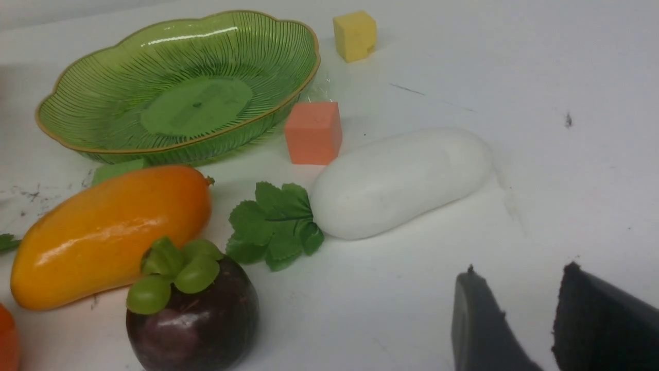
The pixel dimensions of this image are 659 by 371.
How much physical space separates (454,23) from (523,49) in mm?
97

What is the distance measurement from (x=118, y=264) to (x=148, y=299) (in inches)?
2.89

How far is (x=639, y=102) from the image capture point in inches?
15.21

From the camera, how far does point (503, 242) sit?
29.2 cm

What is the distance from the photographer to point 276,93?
0.452m

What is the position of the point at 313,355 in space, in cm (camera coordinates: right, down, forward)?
(-1.4, 8.6, 24.9)

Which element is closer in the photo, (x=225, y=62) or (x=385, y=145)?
(x=385, y=145)

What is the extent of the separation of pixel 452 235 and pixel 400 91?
186 millimetres

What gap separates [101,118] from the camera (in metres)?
0.452

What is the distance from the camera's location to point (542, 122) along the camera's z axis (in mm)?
379

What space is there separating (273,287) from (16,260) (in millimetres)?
149

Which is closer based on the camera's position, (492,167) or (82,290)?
(82,290)

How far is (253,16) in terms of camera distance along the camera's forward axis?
0.504 m

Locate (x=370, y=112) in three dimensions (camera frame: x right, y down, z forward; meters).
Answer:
(0.028, -0.073, 0.419)

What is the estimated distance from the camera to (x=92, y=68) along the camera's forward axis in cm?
47.8

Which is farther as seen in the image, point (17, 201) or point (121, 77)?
point (121, 77)

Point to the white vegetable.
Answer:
(401, 180)

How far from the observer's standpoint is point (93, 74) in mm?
476
